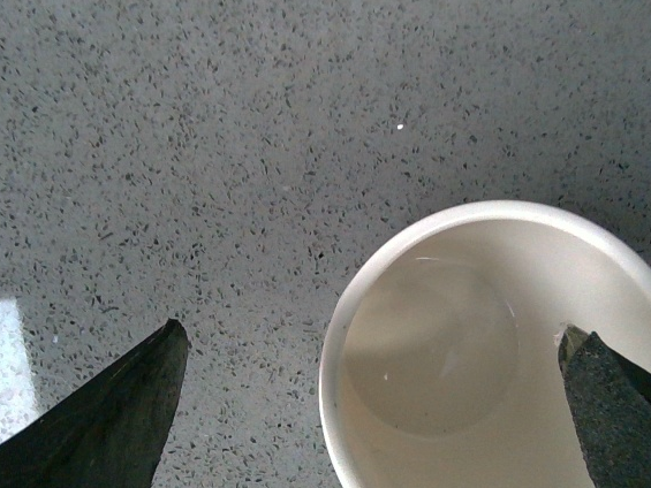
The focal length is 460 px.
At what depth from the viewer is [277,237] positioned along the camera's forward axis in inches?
7.75

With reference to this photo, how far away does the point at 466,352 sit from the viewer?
19.1 centimetres

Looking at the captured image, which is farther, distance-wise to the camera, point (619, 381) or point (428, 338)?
point (428, 338)

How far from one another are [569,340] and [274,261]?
0.405 ft

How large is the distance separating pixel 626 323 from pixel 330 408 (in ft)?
0.270

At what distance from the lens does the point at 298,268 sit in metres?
0.196

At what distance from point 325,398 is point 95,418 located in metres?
0.053

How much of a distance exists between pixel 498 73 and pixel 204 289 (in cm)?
16.2

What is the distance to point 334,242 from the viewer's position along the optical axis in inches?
7.78

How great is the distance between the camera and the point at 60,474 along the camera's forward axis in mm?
61

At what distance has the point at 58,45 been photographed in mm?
206

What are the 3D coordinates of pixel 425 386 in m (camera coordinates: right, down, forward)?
(0.041, 0.059, 0.190)

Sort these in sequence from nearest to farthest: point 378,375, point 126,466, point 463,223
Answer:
1. point 126,466
2. point 463,223
3. point 378,375

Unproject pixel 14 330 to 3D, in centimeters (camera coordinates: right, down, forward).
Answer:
(-13.0, 3.6, 19.1)

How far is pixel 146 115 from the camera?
20.2 cm

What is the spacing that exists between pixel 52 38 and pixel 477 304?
0.222 metres

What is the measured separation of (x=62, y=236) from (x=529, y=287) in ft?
0.624

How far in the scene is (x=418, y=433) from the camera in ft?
0.617

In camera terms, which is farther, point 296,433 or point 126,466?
point 296,433

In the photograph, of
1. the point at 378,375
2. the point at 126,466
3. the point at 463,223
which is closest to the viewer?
the point at 126,466

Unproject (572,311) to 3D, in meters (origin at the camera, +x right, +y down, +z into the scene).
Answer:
(0.079, 0.022, 0.147)

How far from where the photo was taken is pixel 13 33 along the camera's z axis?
20.6 cm

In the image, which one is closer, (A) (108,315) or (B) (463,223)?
(B) (463,223)
